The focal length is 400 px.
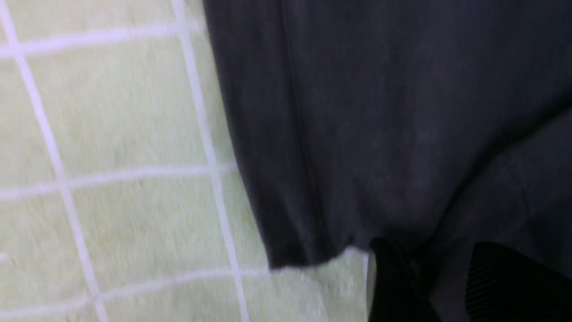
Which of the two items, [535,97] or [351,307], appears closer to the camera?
[535,97]

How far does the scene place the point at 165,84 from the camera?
4.82 inches

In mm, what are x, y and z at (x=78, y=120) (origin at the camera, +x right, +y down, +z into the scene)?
(-64, -14, 124)

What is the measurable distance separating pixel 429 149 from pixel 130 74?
0.321 feet

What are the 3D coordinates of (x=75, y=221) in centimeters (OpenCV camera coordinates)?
(-7.0, 1.8, 13.5)

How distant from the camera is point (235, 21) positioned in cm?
11.7

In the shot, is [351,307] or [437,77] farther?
[351,307]

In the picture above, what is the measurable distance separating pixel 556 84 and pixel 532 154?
2.4cm

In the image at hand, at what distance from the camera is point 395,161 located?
0.449 ft

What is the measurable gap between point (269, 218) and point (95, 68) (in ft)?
0.233

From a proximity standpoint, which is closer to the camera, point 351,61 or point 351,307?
point 351,61

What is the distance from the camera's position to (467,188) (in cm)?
14.1

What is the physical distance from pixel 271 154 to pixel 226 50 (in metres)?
0.035

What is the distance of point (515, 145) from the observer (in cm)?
13.8

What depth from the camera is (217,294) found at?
0.490ft

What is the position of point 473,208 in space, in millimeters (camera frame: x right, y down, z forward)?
(64, 15, 140)

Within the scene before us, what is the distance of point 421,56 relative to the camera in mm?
128

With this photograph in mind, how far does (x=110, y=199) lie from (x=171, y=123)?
0.034 m

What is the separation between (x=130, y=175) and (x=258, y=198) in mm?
42

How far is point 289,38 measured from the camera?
0.121 metres

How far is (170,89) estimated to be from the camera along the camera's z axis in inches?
4.85
